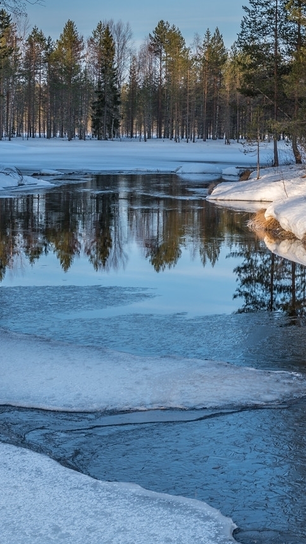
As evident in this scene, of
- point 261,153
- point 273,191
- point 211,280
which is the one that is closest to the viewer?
point 211,280

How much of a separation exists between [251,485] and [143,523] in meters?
0.90

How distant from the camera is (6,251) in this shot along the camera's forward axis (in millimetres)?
14485

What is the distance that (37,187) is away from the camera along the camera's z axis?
1295 inches

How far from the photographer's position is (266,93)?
132ft

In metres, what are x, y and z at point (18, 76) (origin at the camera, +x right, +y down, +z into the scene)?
(-15.22, -22.01, 77.97)

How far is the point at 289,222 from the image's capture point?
1717cm

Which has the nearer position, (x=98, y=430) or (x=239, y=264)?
(x=98, y=430)

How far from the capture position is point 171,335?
8419 mm

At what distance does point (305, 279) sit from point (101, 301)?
143 inches

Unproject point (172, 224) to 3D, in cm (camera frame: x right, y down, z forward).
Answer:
(55, -130, 1928)

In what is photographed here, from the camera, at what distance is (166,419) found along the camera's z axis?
19.3 ft

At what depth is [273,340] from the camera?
8.28 m

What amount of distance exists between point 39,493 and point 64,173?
4015cm

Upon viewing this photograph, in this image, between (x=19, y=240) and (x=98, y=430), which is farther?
(x=19, y=240)

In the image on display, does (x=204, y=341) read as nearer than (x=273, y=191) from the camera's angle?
Yes

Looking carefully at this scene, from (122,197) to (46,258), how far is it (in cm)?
1431

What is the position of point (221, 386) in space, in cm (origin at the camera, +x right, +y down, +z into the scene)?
(63, 105, 661)

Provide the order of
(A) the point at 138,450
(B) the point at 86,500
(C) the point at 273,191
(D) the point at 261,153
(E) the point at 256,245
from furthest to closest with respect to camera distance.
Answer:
(D) the point at 261,153 > (C) the point at 273,191 > (E) the point at 256,245 > (A) the point at 138,450 > (B) the point at 86,500

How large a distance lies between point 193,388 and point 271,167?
33.8 m

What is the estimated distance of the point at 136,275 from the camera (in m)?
12.2

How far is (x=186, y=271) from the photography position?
12.8 meters

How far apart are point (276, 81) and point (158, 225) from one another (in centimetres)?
2291
